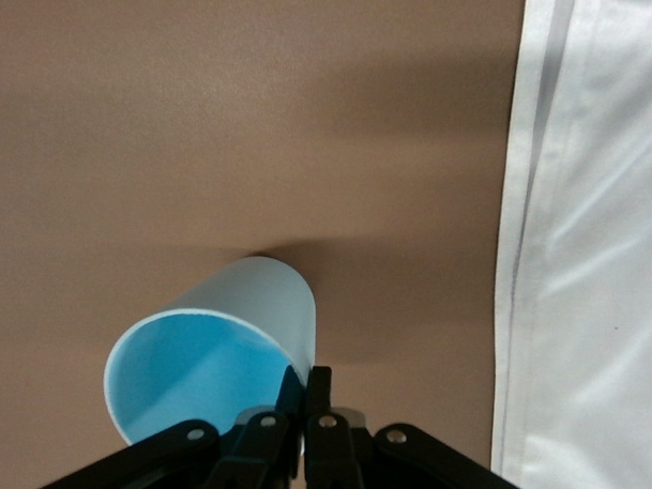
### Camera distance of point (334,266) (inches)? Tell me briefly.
8.8 inches from the camera.

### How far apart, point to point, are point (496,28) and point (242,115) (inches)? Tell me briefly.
Approximately 4.8 inches.

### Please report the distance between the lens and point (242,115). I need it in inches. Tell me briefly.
Depth: 7.9 inches.

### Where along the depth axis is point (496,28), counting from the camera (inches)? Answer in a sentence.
Point (496,28) sits about 7.0 inches away.

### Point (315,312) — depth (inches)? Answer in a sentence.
I'd estimate 8.7 inches.

